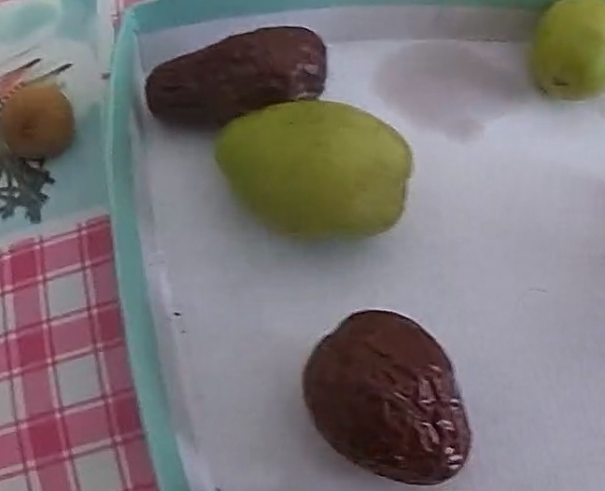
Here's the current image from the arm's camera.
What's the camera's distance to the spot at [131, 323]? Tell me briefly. About 0.126 m.
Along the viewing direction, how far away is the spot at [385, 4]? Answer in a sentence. The camera is 0.203 m from the spot at [385, 4].
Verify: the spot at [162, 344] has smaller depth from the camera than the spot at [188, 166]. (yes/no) Yes
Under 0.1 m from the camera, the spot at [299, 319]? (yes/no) No
